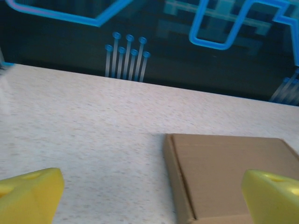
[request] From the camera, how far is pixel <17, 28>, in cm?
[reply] About 47.7 cm
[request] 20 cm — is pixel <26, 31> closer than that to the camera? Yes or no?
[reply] No
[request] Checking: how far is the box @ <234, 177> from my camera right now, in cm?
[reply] About 30.5 cm
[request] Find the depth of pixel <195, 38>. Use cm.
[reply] About 52.2 cm
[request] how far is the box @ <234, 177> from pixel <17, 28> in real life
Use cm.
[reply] About 61.8 cm
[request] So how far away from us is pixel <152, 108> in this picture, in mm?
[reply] About 490 mm
